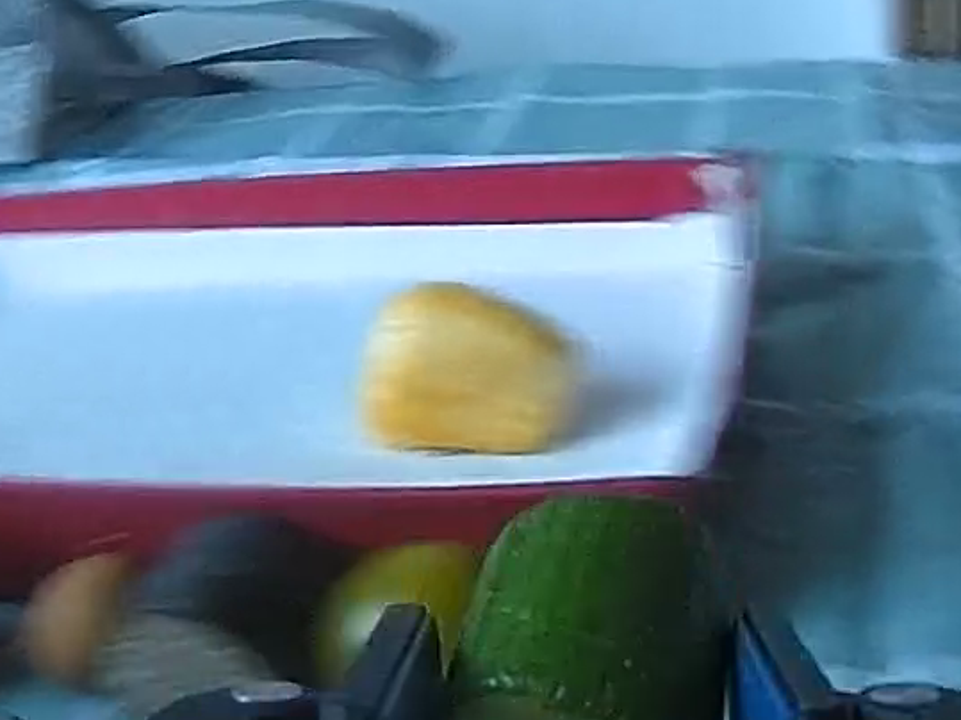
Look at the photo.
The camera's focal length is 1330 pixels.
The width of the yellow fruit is 52 millimetres.
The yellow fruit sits 303 millimetres from the camera.
